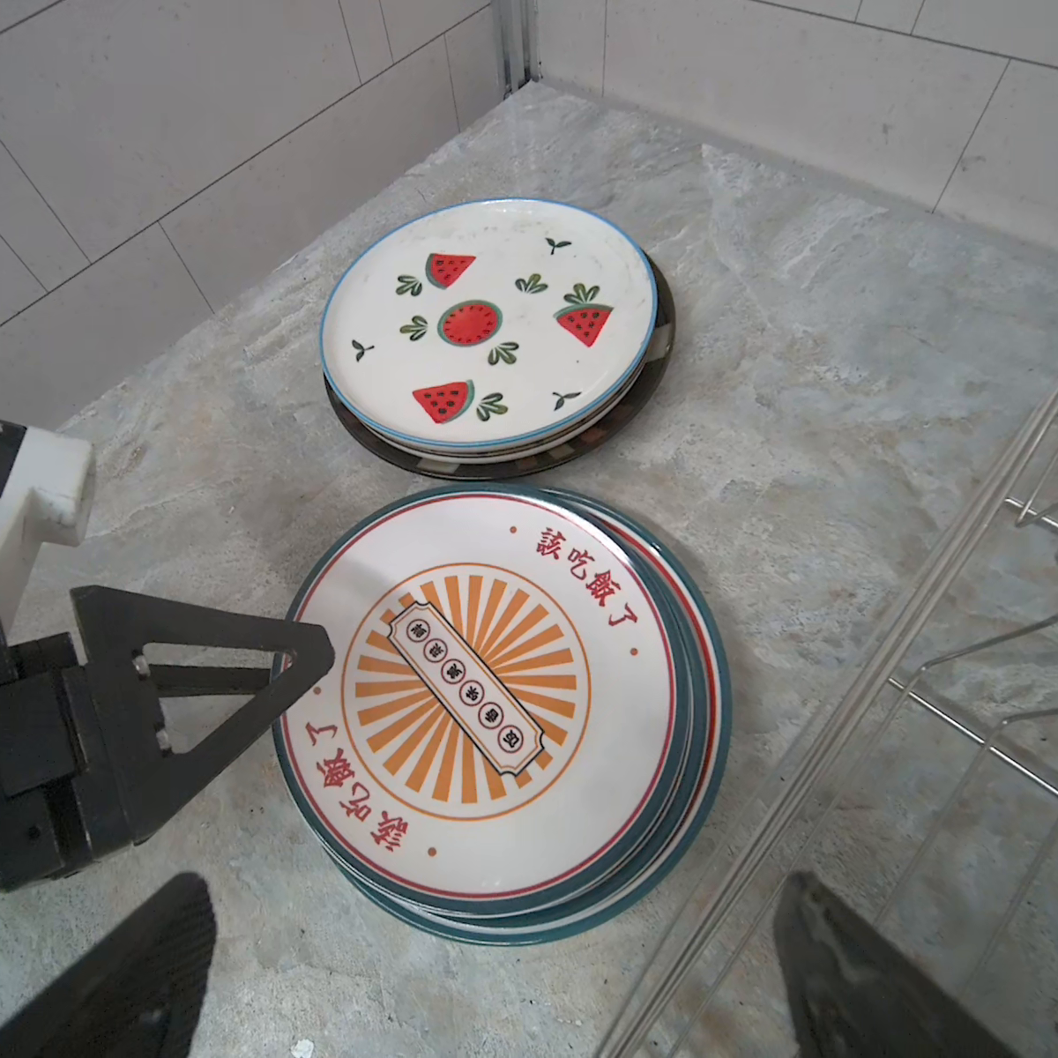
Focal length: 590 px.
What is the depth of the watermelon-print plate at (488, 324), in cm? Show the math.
Physical size ≈ 20.5 cm
Edges: (323, 365), (655, 287)
Size in the image = √((655 - 323)² + (365 - 287)²) = 341 px
Distance from the camera = focal length × physical size / size in the image = 590 × 20.5 / 341 = 35.5 cm
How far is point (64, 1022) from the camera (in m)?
0.065
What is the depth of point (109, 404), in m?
0.440
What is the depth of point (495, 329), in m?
0.370
